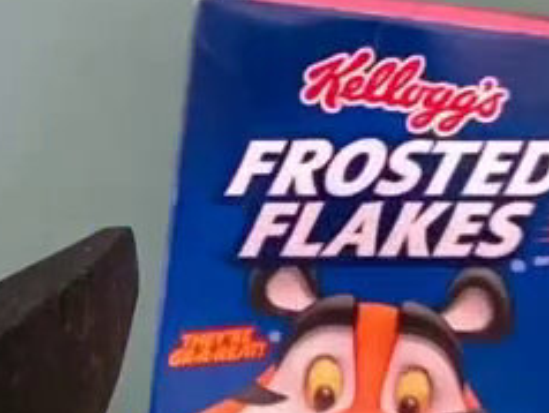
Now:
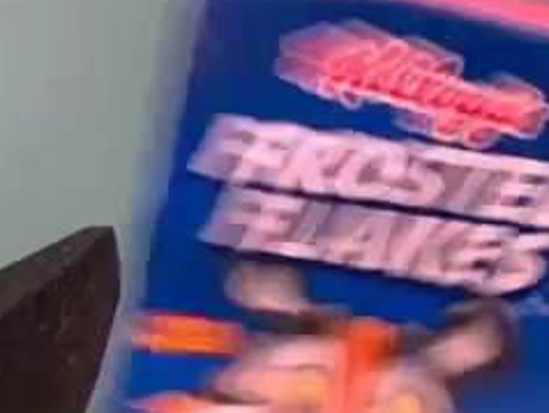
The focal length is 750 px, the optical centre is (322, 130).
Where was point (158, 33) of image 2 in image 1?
hidden
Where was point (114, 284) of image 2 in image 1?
on the gripper
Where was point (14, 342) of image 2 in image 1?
on the gripper
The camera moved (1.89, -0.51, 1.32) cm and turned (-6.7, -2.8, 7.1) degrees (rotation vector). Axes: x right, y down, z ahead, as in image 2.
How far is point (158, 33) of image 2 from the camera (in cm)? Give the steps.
Same point in image 1: hidden, so can't triangulate
Depth by eye: about 14.4 cm
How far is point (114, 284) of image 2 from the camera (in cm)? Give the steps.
Same point in image 1: it moves with the camera, so can't triangulate
Depth by eye: about 10.7 cm
